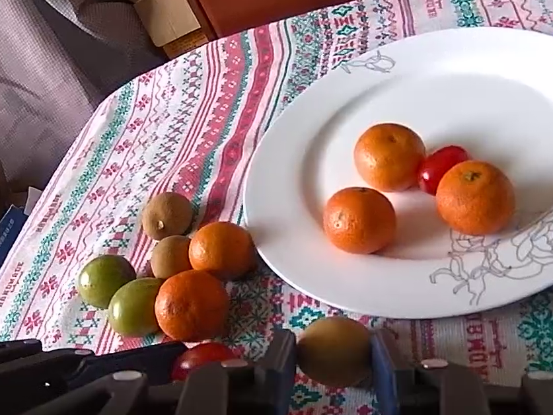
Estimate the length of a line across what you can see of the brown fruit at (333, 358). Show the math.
Actual size ≈ 2.2 cm
Endpoints: (333, 316), (333, 387)
Size in the image = 387 − 316 = 71 px
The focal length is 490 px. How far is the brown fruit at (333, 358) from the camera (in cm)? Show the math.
Distance = focal length × actual size / size in the image = 490 × 2.2 / 71 = 15.2 cm
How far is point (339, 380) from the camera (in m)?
0.141
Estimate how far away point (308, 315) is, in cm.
20.6
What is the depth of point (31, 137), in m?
0.580
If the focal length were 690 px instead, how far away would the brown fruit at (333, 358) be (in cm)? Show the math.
Distance = focal length × actual size / size in the image = 690 × 2.2 / 71 = 21.4 cm
